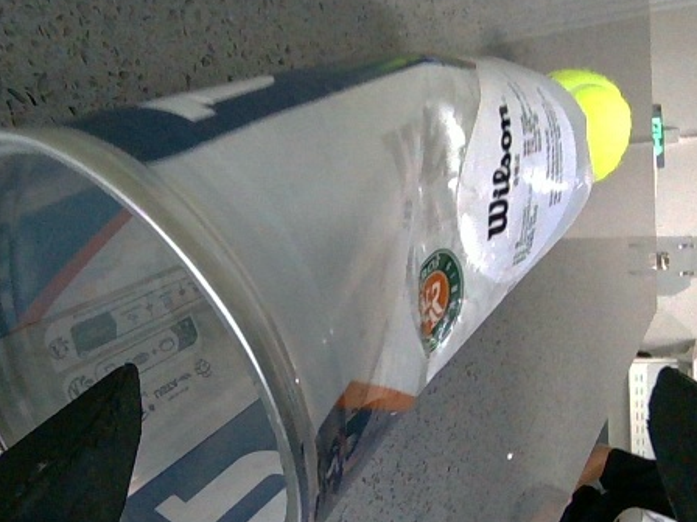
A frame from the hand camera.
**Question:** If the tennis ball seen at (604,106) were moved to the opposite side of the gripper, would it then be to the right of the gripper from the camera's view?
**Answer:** no

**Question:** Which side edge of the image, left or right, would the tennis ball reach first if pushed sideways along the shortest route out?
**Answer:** right

